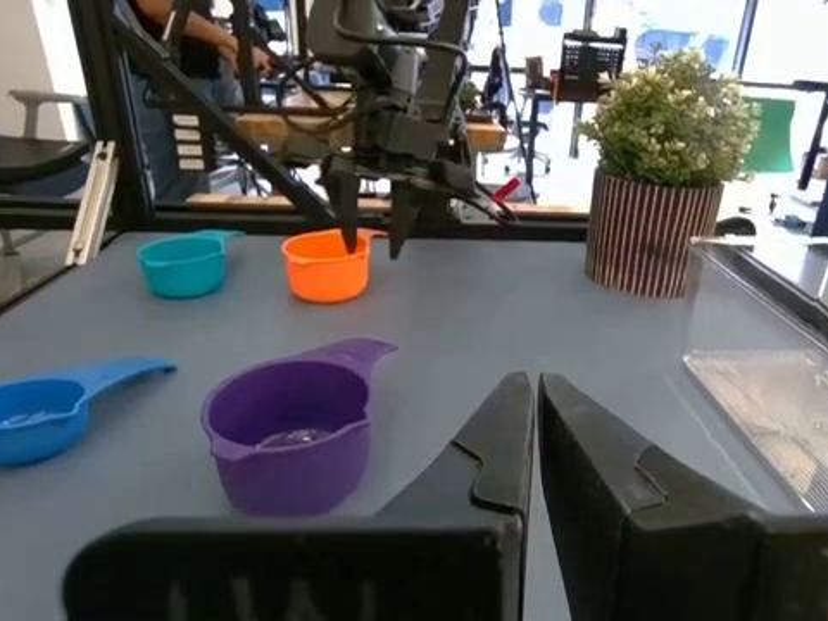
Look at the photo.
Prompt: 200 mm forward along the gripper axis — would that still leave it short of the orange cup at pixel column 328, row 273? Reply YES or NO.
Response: YES.

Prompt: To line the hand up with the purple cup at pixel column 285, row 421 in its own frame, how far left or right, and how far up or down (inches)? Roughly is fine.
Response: Left 5 in; down 5 in.

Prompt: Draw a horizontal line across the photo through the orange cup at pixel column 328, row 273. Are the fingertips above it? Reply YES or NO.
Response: NO.

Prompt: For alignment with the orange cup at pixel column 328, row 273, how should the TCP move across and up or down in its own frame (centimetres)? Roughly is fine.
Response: Left 15 cm; down 9 cm.

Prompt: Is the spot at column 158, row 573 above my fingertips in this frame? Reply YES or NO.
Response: NO.

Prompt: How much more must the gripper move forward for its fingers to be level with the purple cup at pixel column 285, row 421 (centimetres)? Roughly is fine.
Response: 18 cm.

